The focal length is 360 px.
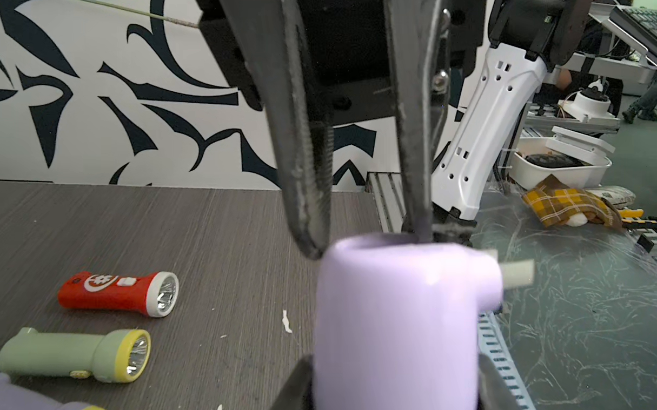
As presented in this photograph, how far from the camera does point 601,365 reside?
0.44 meters

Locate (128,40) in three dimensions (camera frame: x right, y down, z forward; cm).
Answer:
(-31.6, -25.4, 63.2)

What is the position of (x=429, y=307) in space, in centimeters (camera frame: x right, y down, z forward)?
(1.9, 1.7, 6.5)

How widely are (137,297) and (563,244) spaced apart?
26.29 inches

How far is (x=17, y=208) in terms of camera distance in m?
0.64

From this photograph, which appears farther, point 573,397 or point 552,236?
point 552,236

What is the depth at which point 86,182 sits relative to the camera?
0.77 meters

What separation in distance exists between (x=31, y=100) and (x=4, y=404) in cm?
49.4

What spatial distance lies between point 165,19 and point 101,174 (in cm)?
31.2

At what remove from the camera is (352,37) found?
130mm

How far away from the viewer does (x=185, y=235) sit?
0.61 m

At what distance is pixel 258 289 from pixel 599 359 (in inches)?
18.31

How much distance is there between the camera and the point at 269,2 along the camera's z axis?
0.328ft

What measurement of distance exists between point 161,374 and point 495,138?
43.5 cm

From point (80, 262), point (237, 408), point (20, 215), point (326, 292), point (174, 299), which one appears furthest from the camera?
point (20, 215)

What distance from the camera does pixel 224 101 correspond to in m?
0.69

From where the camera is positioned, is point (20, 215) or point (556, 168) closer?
point (20, 215)

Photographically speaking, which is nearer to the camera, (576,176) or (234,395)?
(234,395)

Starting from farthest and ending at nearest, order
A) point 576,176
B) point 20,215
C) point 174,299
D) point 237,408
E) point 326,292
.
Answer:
point 576,176
point 20,215
point 174,299
point 237,408
point 326,292

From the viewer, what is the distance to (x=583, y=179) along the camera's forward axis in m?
0.72

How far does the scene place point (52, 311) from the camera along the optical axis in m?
0.49

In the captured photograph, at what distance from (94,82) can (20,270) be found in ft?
0.97

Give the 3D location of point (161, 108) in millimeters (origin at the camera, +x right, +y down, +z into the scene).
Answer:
(-290, -166, 696)
